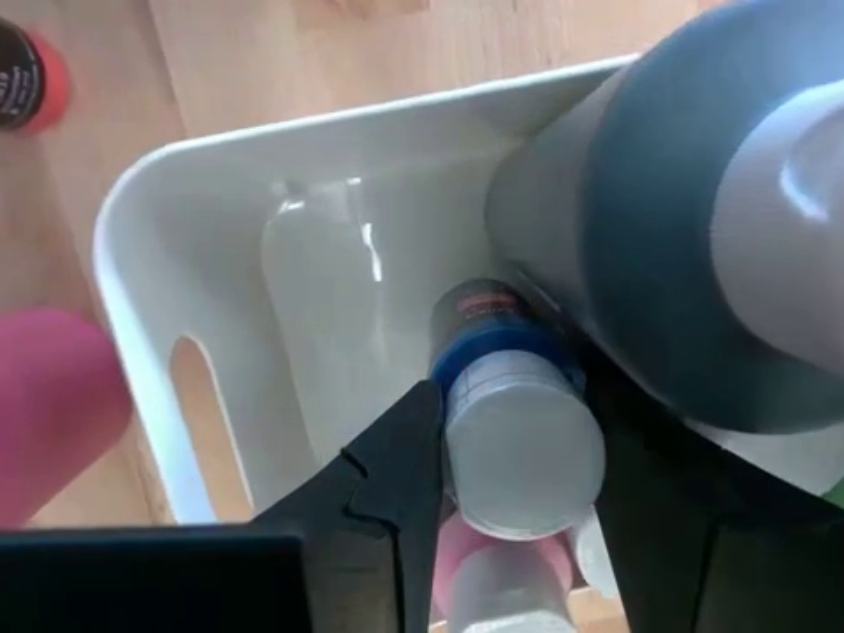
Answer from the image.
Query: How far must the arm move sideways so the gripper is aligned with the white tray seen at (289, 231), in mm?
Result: 72 millimeters left to line up with the white tray seen at (289, 231).
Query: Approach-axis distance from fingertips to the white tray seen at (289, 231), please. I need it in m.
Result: Approximately 0.093 meters.
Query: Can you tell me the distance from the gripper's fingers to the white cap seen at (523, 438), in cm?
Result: Roughly 2.1 centimeters.
